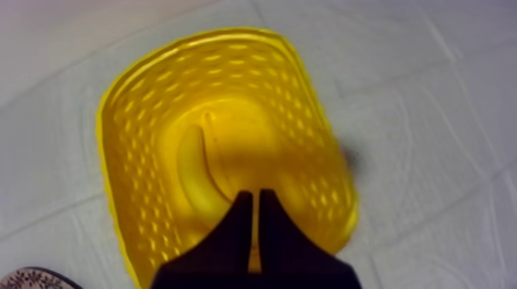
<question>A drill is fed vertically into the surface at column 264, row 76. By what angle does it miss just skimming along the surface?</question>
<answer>15°.</answer>
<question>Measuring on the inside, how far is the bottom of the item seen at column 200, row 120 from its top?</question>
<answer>4.1 inches.</answer>
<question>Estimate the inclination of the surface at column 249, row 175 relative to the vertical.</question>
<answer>89°.</answer>
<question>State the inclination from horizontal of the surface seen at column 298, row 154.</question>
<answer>73°.</answer>
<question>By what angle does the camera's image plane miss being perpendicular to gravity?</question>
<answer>15°.</answer>
